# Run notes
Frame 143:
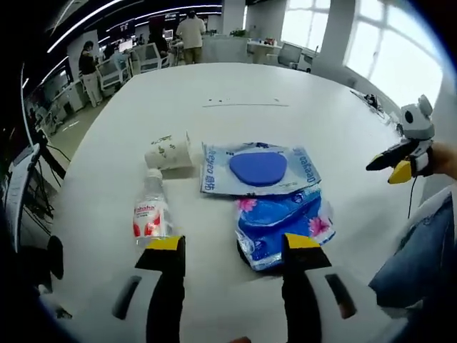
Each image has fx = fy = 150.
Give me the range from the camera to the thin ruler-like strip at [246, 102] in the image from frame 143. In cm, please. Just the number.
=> 44.8
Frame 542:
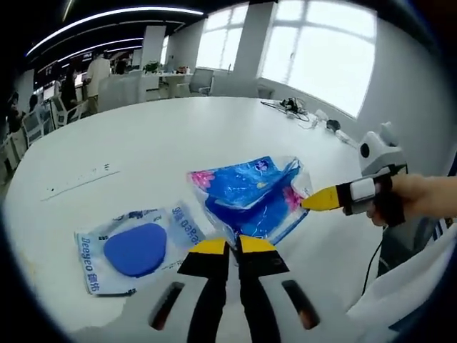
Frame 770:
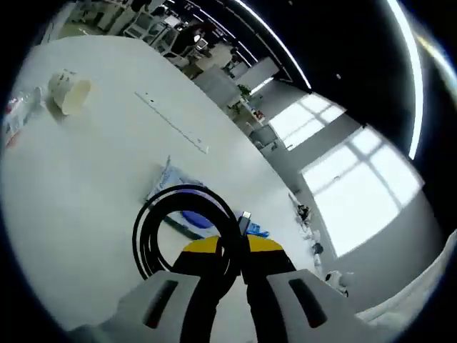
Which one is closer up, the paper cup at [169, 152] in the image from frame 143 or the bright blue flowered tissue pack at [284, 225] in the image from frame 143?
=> bright blue flowered tissue pack
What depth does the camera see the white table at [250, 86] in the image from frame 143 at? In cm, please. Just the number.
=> 54.5
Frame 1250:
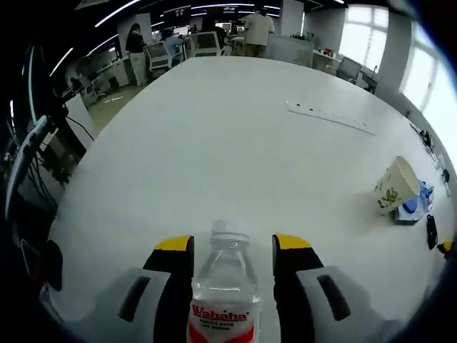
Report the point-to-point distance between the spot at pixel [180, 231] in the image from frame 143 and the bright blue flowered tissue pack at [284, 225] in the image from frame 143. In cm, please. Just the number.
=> 15.2
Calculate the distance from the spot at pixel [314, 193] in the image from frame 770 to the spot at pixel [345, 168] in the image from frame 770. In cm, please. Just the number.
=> 70.9
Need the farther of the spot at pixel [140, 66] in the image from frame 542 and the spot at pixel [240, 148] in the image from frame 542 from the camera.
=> spot at pixel [140, 66] in the image from frame 542
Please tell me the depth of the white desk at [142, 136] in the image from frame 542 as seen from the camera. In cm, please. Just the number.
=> 41.1
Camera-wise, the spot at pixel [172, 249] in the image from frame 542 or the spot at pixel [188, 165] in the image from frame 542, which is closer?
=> spot at pixel [172, 249] in the image from frame 542
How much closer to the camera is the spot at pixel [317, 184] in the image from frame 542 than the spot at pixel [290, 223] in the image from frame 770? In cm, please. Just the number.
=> 46.8
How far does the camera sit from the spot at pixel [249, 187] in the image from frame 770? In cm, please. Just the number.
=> 60.3
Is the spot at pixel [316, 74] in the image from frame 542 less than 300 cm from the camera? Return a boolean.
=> true
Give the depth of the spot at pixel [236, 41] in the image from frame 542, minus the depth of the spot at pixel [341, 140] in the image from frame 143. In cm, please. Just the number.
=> 186.7
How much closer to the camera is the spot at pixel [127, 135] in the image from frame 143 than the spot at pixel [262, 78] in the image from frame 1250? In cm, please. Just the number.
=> 9.7
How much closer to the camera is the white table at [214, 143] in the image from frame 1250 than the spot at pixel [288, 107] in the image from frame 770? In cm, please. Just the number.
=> 392.8
